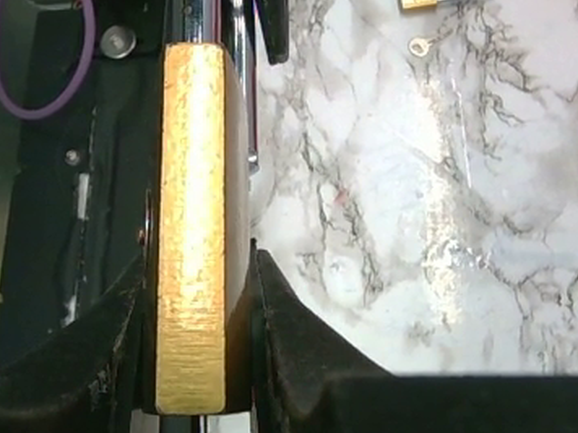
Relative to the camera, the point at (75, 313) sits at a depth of 45.0 cm.
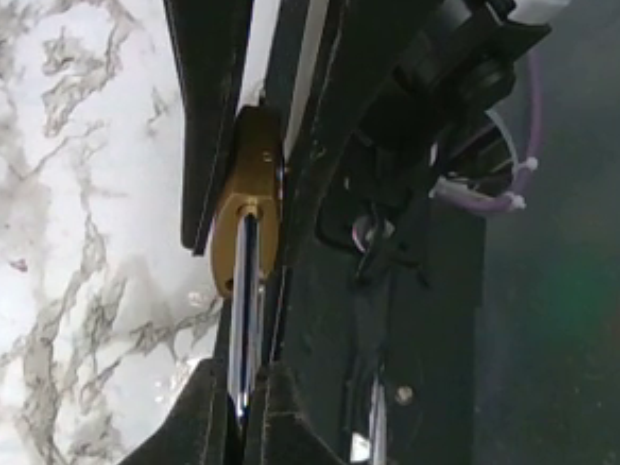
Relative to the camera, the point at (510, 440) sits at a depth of 48.7 cm.
